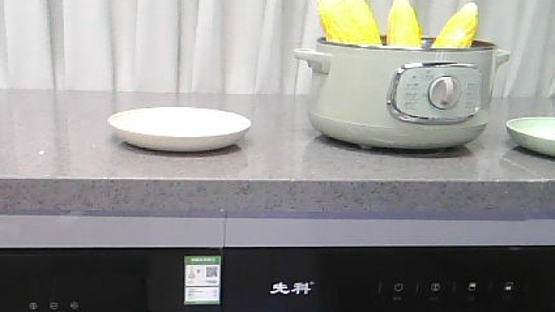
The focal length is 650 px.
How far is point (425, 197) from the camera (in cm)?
75.2
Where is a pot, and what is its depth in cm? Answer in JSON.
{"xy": [398, 97], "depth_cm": 80.4}
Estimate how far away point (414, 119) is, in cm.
81.0
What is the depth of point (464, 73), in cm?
79.9
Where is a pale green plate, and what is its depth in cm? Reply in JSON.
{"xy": [533, 136], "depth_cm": 84.7}
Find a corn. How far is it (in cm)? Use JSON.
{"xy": [457, 34], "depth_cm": 90.0}
